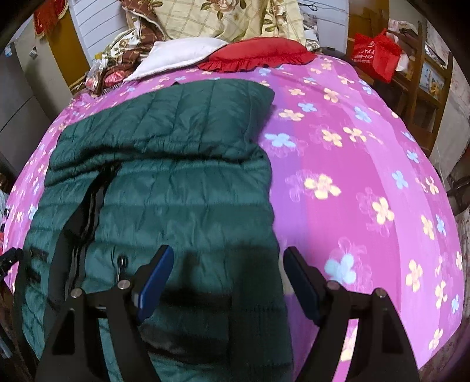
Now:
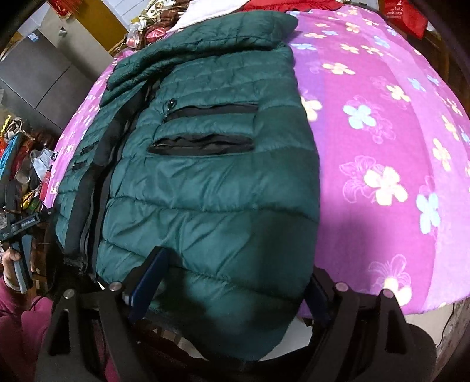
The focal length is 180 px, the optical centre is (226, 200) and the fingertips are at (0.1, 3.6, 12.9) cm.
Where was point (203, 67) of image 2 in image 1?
[155, 185]
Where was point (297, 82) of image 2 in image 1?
[274, 223]
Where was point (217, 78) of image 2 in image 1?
[174, 221]
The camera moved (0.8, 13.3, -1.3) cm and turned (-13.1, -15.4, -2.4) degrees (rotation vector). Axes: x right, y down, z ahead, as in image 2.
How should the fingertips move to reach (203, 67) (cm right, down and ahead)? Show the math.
In image 1: (155, 185)
Lens distortion: too large to triangulate
Depth ≈ 21.0 cm
Right of the camera ≈ -3.4 cm
Down from the camera ≈ -19.7 cm
Offset = (right, down, depth) - fingertips = (-3.4, -19.7, 21.0) - (0.1, 3.6, 12.9) = (-3.5, -23.3, 8.1) cm
Between the fingers? no
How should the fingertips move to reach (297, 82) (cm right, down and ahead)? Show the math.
In image 1: (274, 223)
Lens distortion: too large to triangulate
Depth ≈ 17.3 cm
Right of the camera ≈ 8.7 cm
Down from the camera ≈ -14.5 cm
Offset = (right, down, depth) - fingertips = (8.7, -14.5, 17.3) - (0.1, 3.6, 12.9) = (8.6, -18.1, 4.4) cm
Between the fingers? no
